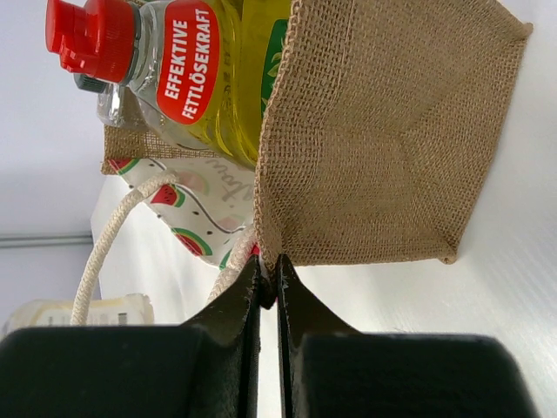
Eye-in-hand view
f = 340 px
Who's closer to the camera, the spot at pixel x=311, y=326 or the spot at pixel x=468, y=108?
The spot at pixel x=311, y=326
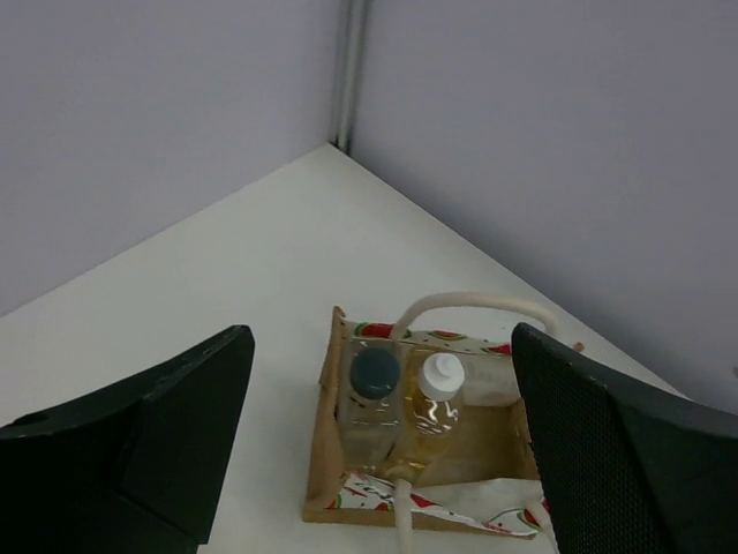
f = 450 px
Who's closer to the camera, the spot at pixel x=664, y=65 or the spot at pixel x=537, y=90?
The spot at pixel x=664, y=65
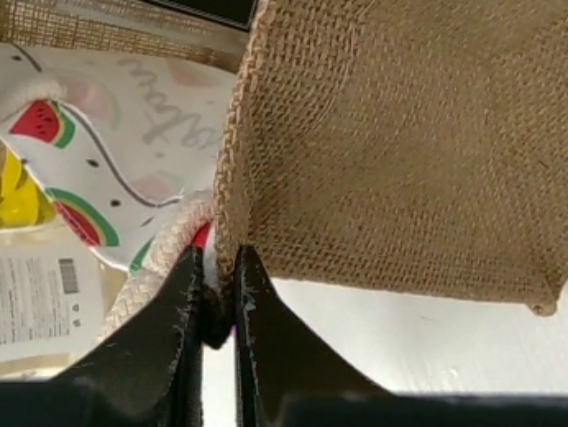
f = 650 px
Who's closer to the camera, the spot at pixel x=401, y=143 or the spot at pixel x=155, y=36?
The spot at pixel x=401, y=143
